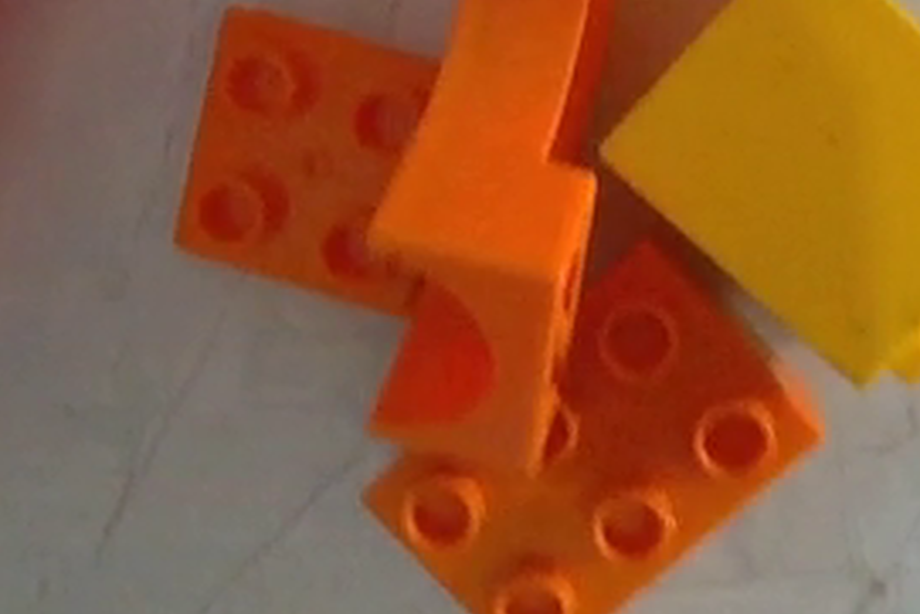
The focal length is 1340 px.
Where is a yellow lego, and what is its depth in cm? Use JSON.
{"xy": [819, 144], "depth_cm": 13.7}
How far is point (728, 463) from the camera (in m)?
0.15
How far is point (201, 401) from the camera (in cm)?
18.1
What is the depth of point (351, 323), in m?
0.18
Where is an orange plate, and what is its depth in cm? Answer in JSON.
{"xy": [684, 418], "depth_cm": 15.6}
